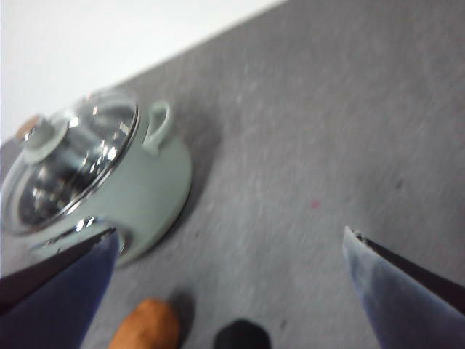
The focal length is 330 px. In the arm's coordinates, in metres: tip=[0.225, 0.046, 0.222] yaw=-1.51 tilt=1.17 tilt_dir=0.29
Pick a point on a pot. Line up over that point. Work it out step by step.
Pot: at (121, 185)
Spot straight below the gripper: below the picture
Gap right in the picture ≈ -0.194 m
Gap up in the picture ≈ 0.167 m
Picture right, in the arm's axes = (cos(yaw), sin(yaw)) = (cos(-1.51), sin(-1.51)) = (0.061, -0.998)
Picture up, in the arm's axes = (-sin(yaw), cos(yaw)) = (0.998, 0.061)
Move = gap right × picture right + gap up × picture up = -0.194 × (0.061, -0.998) + 0.167 × (0.998, 0.061) = (0.155, 0.204) m
New position = tip + move = (0.225, 0.046) + (0.155, 0.204) = (0.380, 0.250) m
Distance to move = √(0.155² + 0.204²) = 0.256 m
Lined up to begin with (within 0.02 m)? 0.256 ≥ 0.02, so no
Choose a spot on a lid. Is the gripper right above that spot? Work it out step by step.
Lid: at (71, 149)
Spot straight below the gripper: below the picture
Gap right in the picture ≈ -0.324 m
Gap up in the picture ≈ 0.283 m
Picture right, in the arm's axes = (cos(yaw), sin(yaw)) = (cos(-1.51), sin(-1.51)) = (0.061, -0.998)
Picture up, in the arm's axes = (-sin(yaw), cos(yaw)) = (0.998, 0.061)
Move = gap right × picture right + gap up × picture up = -0.324 × (0.061, -0.998) + 0.283 × (0.998, 0.061) = (0.263, 0.341) m
New position = tip + move = (0.225, 0.046) + (0.263, 0.341) = (0.488, 0.387) m
Distance to move = √(0.263² + 0.341²) = 0.431 m
Lined up (within 0.02 m)? 0.431 ≥ 0.02, so no
